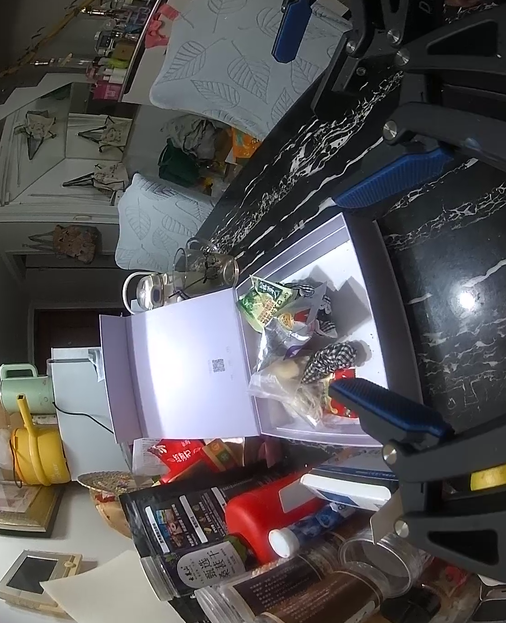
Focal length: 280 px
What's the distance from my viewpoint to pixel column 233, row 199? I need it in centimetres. Relative to the camera, pixel column 233, row 199 sits at a depth of 54.4cm.
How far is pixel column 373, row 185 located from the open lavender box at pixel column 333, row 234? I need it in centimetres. The real-world distance between pixel column 373, row 185 and the open lavender box at pixel column 333, row 234 is approximately 21.0cm.
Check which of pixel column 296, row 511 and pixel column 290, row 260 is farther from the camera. Of pixel column 296, row 511 and pixel column 290, row 260, the more remote from the camera is pixel column 290, row 260.
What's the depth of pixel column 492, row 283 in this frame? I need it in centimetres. The range from the camera to pixel column 492, row 283 is 17.1cm.
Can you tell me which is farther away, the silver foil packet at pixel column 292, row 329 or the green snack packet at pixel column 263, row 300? Ranking the silver foil packet at pixel column 292, row 329 and the green snack packet at pixel column 263, row 300 by depth, the farther comes out as the green snack packet.
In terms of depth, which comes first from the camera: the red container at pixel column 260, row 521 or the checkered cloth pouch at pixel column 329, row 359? Looking at the red container at pixel column 260, row 521 and the checkered cloth pouch at pixel column 329, row 359, the camera sits closer to the red container.
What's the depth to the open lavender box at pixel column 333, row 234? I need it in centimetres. In this image, the depth of the open lavender box at pixel column 333, row 234 is roughly 28.7cm.
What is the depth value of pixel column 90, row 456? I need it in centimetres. The camera is separated from pixel column 90, row 456 by 80.1cm.
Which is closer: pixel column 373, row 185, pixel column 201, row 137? Of the two, pixel column 373, row 185 and pixel column 201, row 137, the one nearest the camera is pixel column 373, row 185.
